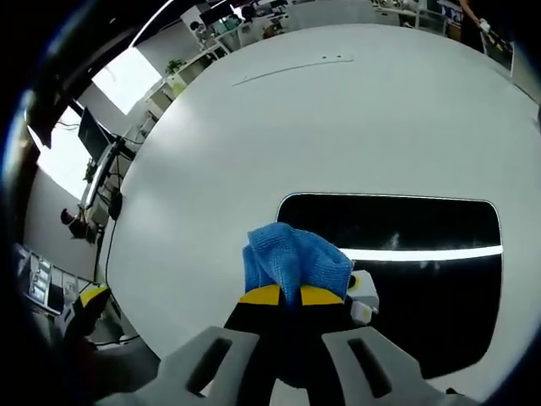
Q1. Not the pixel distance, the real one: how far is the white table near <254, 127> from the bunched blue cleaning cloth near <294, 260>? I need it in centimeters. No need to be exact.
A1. 21 centimeters.

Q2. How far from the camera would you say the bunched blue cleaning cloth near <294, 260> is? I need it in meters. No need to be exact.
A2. 0.11 meters.

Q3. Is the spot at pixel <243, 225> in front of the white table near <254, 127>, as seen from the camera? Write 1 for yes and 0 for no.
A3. 1

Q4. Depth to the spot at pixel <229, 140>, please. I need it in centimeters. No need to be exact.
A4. 25 centimeters.

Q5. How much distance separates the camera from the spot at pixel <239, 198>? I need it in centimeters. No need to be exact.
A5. 20 centimeters.

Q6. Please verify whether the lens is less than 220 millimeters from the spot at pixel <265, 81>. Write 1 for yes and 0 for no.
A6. 0

